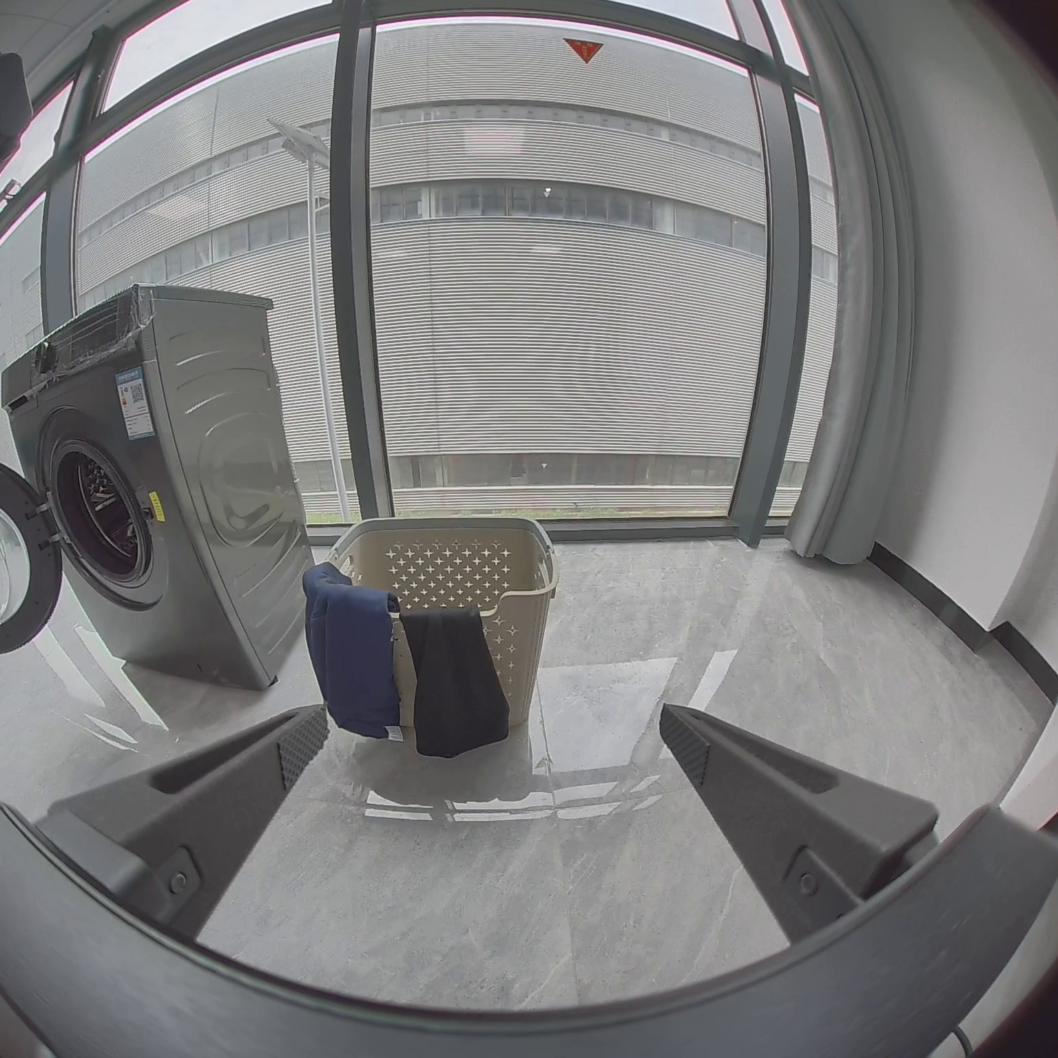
Input: Would the right arm have the shorter reach to the grey washing machine seen at (222, 454), if arms stood at the photo's left and right edges?
Output: No.
Input: Which direction of camera yaw, left or right, would take the grey washing machine seen at (222, 454) farther from the middle of the image?
Output: Right.
